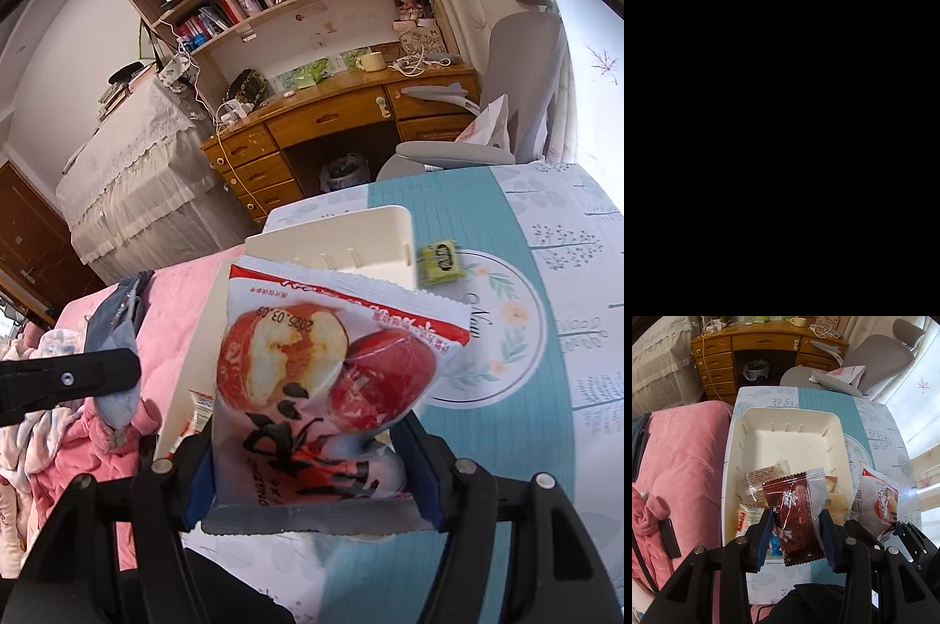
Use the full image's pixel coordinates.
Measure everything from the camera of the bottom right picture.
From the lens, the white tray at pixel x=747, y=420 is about 13.9 inches away.
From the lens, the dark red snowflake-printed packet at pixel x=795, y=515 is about 4.4 inches away.
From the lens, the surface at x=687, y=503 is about 16.7 inches away.
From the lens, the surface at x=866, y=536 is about 4.7 inches away.
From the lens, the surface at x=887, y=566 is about 1.9 inches away.
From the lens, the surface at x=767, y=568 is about 10.8 inches away.
